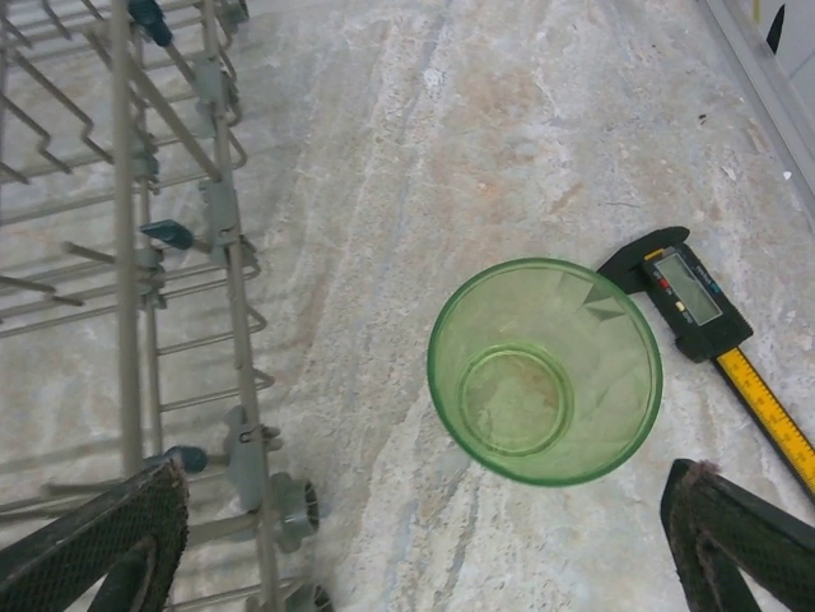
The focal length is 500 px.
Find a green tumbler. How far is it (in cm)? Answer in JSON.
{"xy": [544, 366], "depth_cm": 26.6}
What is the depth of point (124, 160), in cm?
13.5
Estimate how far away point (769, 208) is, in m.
0.291
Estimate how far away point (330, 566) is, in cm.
24.3
